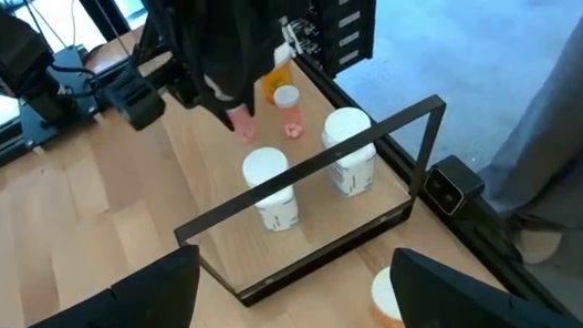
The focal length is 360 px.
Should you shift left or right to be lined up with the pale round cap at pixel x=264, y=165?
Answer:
left
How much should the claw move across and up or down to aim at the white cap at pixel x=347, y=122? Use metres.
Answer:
0.062 right / 0.015 up
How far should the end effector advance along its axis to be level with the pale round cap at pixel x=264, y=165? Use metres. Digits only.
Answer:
0.203
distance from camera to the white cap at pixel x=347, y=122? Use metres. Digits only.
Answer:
0.310
